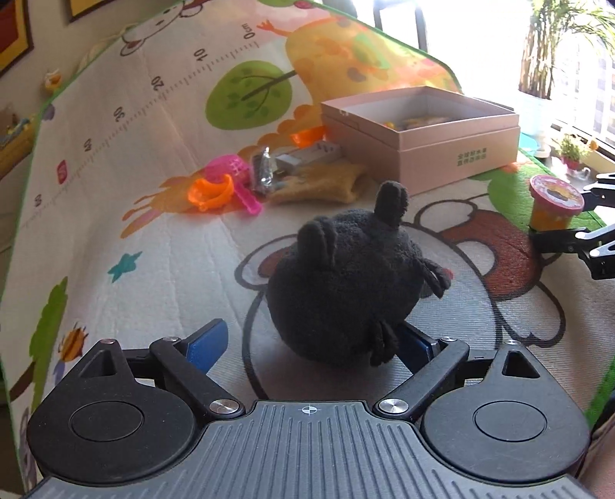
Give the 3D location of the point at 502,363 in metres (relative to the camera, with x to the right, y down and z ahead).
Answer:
(0.060, 0.034, 0.068)

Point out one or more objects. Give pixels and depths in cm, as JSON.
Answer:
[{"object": "round black plush toy", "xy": [346, 276], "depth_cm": 11.3}, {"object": "cartoon play mat", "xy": [162, 238], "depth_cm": 28.1}]

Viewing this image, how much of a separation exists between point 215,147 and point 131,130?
0.611 ft

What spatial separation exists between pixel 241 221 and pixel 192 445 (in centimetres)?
25.6

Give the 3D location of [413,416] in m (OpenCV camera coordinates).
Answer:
(0.026, 0.040, 0.058)

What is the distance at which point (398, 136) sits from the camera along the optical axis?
22.3cm

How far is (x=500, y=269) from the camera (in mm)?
179

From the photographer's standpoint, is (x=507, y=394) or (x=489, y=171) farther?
(x=489, y=171)

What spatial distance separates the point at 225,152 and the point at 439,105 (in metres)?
0.368

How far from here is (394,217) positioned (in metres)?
0.125

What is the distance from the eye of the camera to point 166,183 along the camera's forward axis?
0.433 metres

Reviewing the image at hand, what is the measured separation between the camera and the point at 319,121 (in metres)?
0.464

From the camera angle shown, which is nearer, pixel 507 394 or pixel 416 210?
pixel 507 394

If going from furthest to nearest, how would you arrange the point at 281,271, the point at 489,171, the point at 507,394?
the point at 489,171, the point at 281,271, the point at 507,394

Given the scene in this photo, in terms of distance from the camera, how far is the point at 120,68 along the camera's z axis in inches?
16.71

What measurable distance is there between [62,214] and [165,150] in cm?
28.1

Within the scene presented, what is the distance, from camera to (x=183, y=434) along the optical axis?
1.89 inches

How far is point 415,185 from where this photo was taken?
0.257m
